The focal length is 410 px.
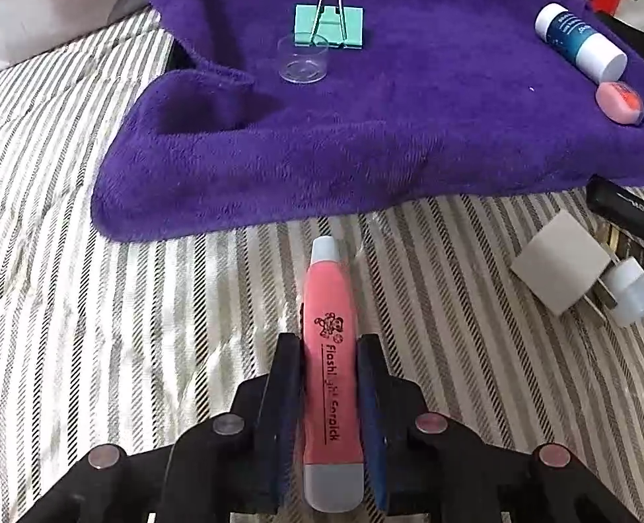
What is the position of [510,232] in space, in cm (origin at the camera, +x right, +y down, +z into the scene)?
(7.8, -1.1, 15.6)

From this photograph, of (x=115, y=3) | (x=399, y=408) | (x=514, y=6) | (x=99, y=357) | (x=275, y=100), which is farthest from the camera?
(x=514, y=6)

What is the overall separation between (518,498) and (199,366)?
9.9cm

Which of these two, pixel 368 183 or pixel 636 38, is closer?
pixel 368 183

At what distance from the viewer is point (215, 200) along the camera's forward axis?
13.8 centimetres

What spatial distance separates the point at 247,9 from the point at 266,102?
0.336ft

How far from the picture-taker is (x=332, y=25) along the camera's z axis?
0.211 m

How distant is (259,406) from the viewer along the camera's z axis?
87 mm

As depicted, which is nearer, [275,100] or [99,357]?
[99,357]

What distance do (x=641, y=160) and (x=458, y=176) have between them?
115 mm

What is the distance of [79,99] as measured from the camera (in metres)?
0.197

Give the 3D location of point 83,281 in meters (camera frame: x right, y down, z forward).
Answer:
(-0.091, 0.009, 0.136)

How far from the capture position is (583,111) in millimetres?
207

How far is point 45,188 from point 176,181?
9.0cm

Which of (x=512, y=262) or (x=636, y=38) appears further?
(x=636, y=38)

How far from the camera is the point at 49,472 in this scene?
9.8 cm

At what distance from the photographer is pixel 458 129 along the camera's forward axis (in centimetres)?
13.5

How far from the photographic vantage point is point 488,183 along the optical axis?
0.504 ft

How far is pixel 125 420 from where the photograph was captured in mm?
112

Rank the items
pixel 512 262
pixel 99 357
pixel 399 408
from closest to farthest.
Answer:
1. pixel 399 408
2. pixel 99 357
3. pixel 512 262

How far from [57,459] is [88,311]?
0.055 m

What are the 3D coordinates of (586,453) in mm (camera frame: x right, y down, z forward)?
(92, 69, 108)

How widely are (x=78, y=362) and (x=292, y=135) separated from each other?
108mm
